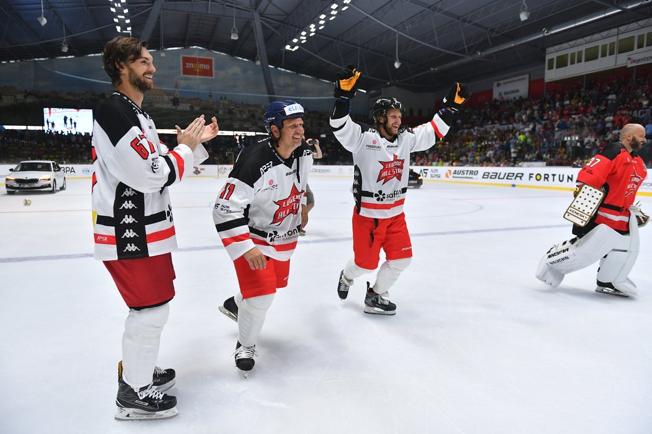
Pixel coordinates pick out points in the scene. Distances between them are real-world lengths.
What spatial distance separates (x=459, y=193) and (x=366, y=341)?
1144cm

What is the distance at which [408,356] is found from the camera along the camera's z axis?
8.11 ft

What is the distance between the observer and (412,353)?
2.50 m

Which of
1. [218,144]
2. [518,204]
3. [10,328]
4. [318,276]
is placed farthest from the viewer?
[218,144]

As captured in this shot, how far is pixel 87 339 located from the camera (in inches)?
104

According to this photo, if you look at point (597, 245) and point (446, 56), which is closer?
point (597, 245)

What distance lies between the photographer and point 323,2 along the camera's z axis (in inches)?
719

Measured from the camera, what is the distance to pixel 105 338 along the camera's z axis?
8.70ft

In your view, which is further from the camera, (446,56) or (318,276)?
(446,56)

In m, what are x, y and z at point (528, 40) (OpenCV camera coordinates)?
(9.38, -8.18, 19.34)

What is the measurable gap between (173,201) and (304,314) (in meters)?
8.02

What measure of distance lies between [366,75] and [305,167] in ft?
96.5

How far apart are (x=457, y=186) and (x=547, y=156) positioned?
331 cm

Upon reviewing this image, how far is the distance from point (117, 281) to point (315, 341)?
1.33 meters

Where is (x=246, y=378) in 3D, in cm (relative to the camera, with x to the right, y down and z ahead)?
(-42, 85, 220)

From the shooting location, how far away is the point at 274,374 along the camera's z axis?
225 cm

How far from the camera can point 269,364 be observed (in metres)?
2.36

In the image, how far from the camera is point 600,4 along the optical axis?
639 inches

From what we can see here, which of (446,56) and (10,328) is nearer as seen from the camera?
(10,328)

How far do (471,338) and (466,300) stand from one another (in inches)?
30.0

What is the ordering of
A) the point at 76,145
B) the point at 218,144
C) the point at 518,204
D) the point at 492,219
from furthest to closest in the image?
the point at 218,144
the point at 76,145
the point at 518,204
the point at 492,219

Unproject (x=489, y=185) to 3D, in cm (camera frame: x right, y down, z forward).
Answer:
(659, -127, 1689)

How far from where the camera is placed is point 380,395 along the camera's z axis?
204 centimetres
